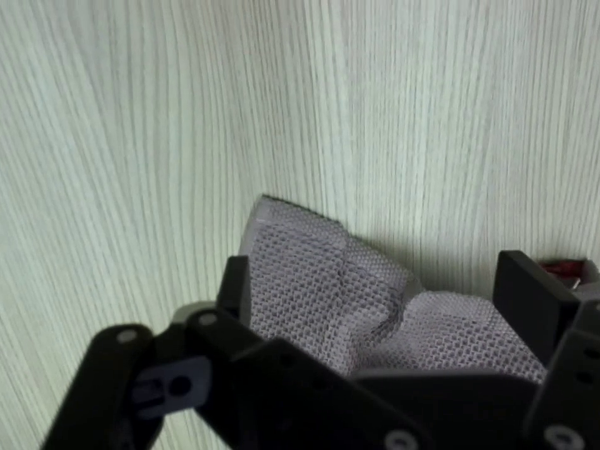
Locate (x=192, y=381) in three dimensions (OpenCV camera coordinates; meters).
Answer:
(-0.025, 0.037, 0.106)

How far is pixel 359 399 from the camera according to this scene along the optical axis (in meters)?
0.079

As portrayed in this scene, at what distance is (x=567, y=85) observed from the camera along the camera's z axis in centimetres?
28.4

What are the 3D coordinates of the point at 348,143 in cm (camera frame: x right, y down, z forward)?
(3.0, -5.1, 28.5)

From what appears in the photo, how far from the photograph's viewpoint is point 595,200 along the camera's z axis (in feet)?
1.048

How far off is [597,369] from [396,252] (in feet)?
0.769

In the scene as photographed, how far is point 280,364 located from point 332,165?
212 mm

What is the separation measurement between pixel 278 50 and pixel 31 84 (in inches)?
5.53

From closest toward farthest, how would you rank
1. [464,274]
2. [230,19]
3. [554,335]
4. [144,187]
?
[554,335]
[230,19]
[144,187]
[464,274]

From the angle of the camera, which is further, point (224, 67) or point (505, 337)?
point (505, 337)

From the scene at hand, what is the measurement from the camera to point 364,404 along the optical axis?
7.8cm

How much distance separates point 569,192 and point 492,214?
0.053 m

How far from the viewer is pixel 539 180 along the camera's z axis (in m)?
0.309

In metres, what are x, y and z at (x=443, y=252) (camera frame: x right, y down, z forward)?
(0.101, 0.019, 0.325)

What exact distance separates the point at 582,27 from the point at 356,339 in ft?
0.773

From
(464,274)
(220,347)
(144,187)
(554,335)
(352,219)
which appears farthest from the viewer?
(464,274)

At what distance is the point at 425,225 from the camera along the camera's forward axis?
1.032ft

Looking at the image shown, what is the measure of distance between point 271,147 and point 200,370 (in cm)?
19.4

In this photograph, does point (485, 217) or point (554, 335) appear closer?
point (554, 335)

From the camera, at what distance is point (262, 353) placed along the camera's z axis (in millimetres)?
93

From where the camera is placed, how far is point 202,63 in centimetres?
25.7

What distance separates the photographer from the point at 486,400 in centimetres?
8.7

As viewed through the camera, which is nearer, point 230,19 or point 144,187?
point 230,19
